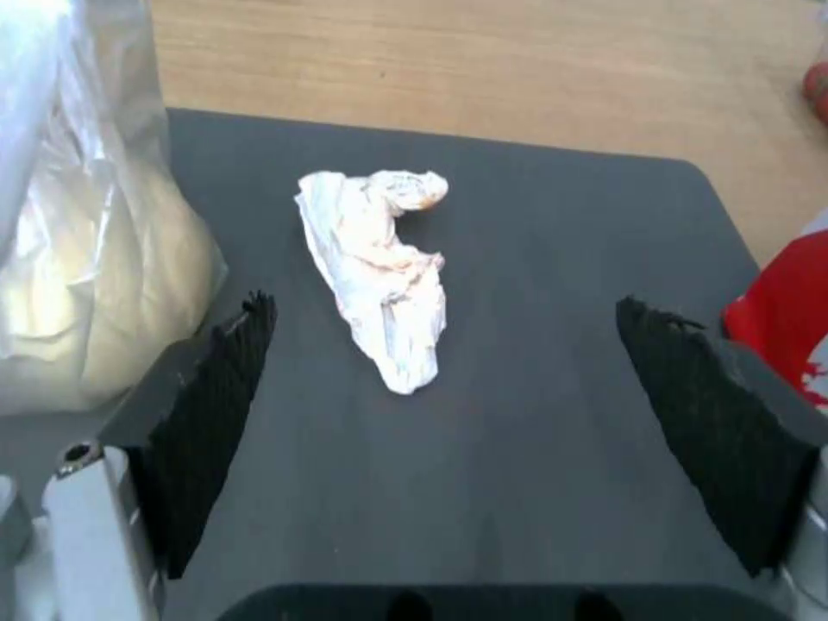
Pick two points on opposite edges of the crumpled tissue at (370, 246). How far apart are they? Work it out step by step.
Physical size: about 8.0 cm
Edge pixels: (369, 357), (371, 174)
Size in pixels = sqrt((371 - 369)^2 + (357 - 174)^2) = 183 px
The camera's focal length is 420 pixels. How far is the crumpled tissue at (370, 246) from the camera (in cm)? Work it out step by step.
Distance from the camera = focal length * physical size / size in pixels = 420 * 8.0 / 183 = 18.4 cm
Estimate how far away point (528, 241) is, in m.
0.235
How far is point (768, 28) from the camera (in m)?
0.467
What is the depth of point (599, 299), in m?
0.223
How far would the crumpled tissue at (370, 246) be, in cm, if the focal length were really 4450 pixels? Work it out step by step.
Distance from the camera = focal length * physical size / size in pixels = 4450 * 8.0 / 183 = 194.5 cm
